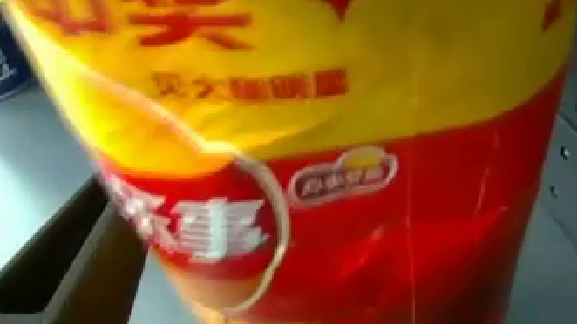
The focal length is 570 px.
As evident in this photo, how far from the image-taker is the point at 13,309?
86 millimetres

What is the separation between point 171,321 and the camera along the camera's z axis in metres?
0.25

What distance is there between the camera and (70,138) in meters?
0.34

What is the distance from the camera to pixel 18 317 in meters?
0.08

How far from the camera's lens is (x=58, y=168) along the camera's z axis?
0.33 meters

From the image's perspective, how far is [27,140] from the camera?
0.34 meters

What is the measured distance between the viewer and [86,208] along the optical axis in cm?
10.1
